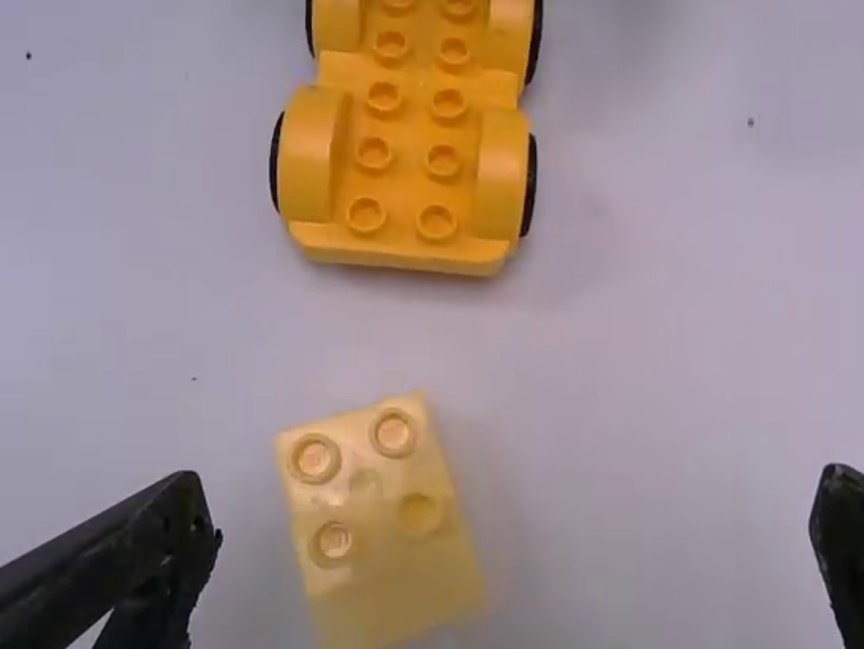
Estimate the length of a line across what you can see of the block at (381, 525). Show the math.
True size ≈ 3.1 cm
Edge pixels: (296, 550), (457, 503)
Size in the image = √((457 − 296)² + (550 − 503)²) = 168 px
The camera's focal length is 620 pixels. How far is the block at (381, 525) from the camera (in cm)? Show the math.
Depth = focal length × true size ÷ size in the image = 620 × 3.1 ÷ 168 = 11.4 cm
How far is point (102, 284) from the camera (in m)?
0.15
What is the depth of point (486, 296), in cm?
16.0
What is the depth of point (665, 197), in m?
0.18
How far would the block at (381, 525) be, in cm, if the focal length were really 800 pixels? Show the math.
Depth = focal length × true size ÷ size in the image = 800 × 3.1 ÷ 168 = 14.8 cm
